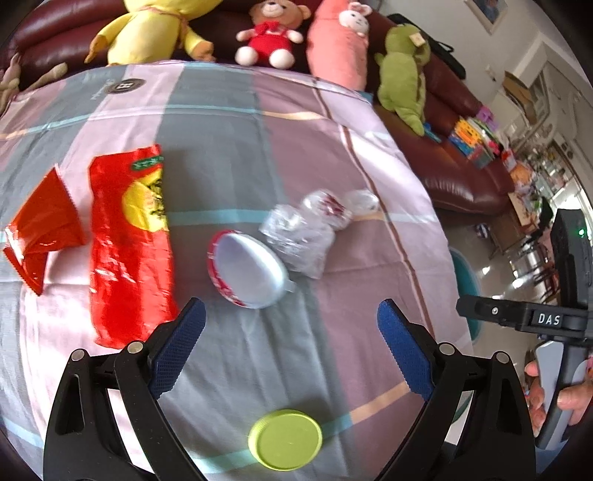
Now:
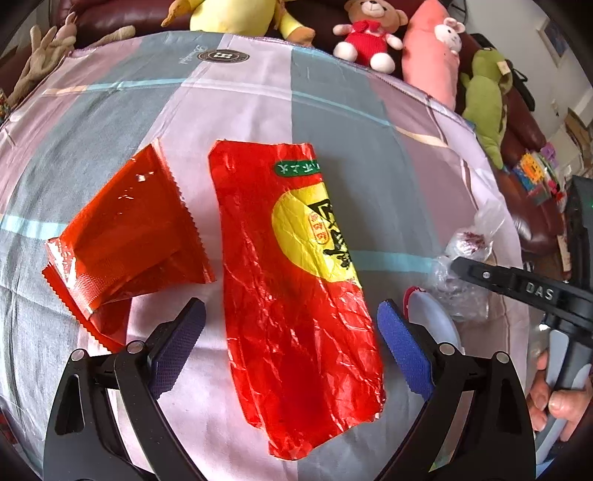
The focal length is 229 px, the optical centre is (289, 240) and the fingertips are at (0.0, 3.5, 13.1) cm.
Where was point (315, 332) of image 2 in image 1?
[139, 265]
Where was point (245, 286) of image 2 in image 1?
[100, 241]
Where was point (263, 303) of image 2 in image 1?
[109, 250]
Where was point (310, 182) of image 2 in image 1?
[152, 170]
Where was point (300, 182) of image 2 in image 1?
[146, 172]
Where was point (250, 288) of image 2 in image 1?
[103, 242]
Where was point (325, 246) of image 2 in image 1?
[151, 209]
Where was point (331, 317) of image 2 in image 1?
[149, 254]
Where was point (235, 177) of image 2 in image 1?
[104, 177]
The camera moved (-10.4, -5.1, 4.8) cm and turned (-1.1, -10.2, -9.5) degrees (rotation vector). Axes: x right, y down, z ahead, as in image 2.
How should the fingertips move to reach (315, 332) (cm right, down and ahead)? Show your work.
Match in image 1: (139, 265)
Lens distortion: too large to triangulate
Depth by eye ≈ 11.7 cm
Right of the camera ≈ 1.4 cm
Down from the camera ≈ 5.0 cm
From the fingertips = (right, down, depth) - fingertips = (1.4, 5.0, 11.7) - (0.0, 3.5, 13.1) = (1.4, 1.5, -1.4) cm
Would closing now pinch that exact spot? maybe
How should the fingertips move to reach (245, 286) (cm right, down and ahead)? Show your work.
Match in image 1: (100, 241)
Lens distortion: too large to triangulate
Depth by eye ≈ 11.8 cm
Right of the camera = (x - centre x) · depth / focal length = (245 - 289) · 11.8 / 229 = -2.3 cm
Down from the camera = (y - centre y) · depth / focal length = (286 - 240) · 11.8 / 229 = 2.4 cm
From the fingertips = (right, down, depth) - fingertips = (-2.3, 2.4, 11.8) - (0.0, 3.5, 13.1) = (-2.3, -1.1, -1.3) cm
Would closing now pinch that exact spot? maybe
